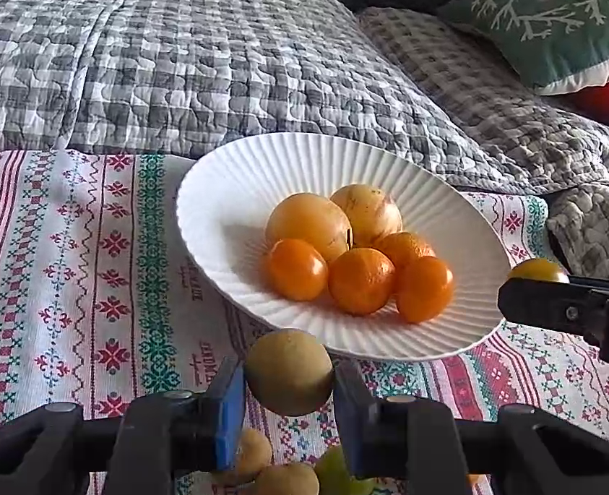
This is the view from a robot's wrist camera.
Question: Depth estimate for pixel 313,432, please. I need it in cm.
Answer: 25.1 cm.

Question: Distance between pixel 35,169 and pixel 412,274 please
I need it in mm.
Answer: Roughly 252 mm.

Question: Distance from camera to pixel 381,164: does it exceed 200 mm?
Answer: Yes

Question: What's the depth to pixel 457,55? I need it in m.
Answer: 0.676 m, roughly.

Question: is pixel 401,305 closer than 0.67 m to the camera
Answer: Yes

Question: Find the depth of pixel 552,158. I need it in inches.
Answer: 18.2 in from the camera.

